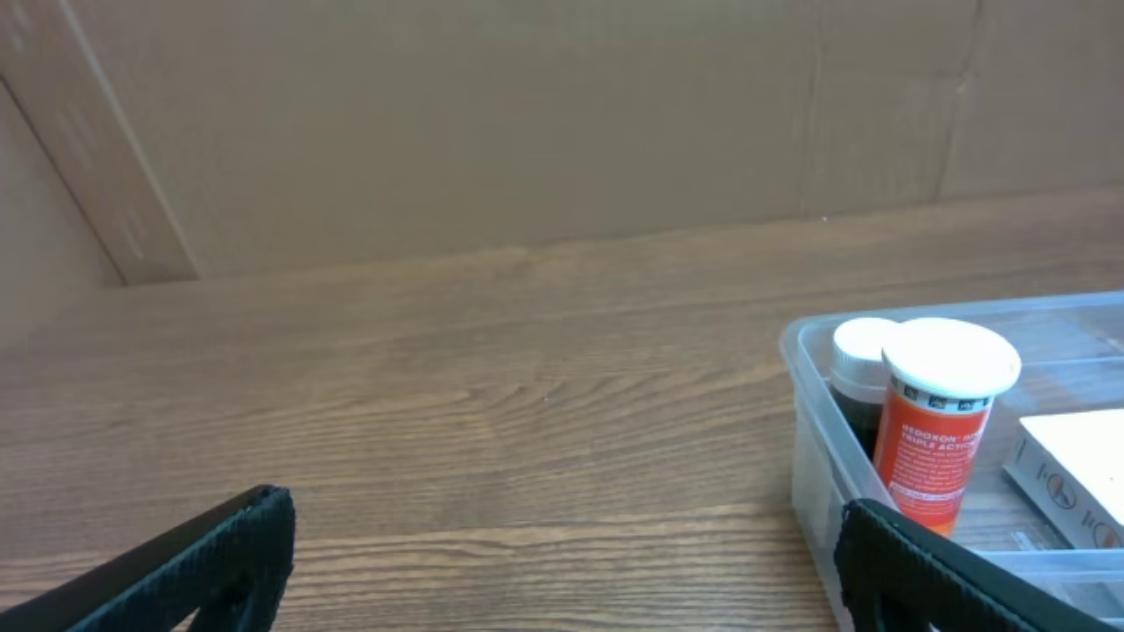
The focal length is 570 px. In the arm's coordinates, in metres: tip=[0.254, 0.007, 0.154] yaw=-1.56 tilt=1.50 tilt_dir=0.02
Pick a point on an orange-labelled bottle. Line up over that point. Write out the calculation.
Orange-labelled bottle: pixel (947, 418)
Where the gripper would land: below the image
Gap right in the image ≈ 0.107 m
Gap up in the image ≈ 0.059 m
Image right, in the arm's axes = (cos(yaw), sin(yaw)) = (cos(-1.56), sin(-1.56)) = (0.011, -1.000)
Image up, in the arm's axes = (-sin(yaw), cos(yaw)) = (1.000, 0.011)
Move = gap right * image right + gap up * image up = 0.107 * (0.011, -1.000) + 0.059 * (1.000, 0.011) = (0.060, -0.106) m
Target = tip + move = (0.254, 0.007) + (0.060, -0.106) = (0.314, -0.099) m
Length of the move = sqrt(0.060^2 + (-0.106)^2) = 0.122 m
Lined up before moving (within 0.02 m)? 0.122 >= 0.02, so no
